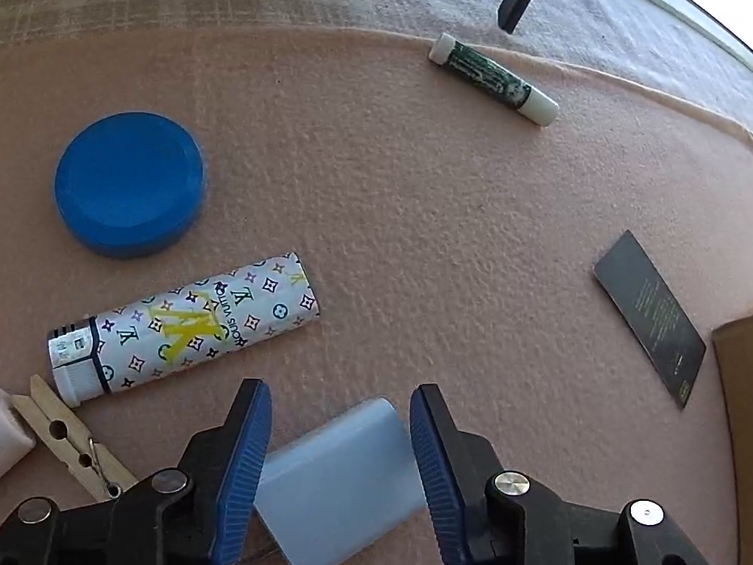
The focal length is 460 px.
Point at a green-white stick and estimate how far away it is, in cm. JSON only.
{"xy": [493, 79], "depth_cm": 20.2}
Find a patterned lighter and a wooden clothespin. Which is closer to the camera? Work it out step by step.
Patterned lighter: pixel (188, 330), depth ≈ 12.5 cm
Wooden clothespin: pixel (74, 440), depth ≈ 10.5 cm
Depths: 10.5 < 12.5
Answer: wooden clothespin
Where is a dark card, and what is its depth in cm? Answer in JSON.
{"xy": [651, 319], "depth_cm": 19.9}
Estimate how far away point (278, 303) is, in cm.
13.6
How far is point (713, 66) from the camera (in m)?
0.42
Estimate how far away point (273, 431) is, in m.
0.13
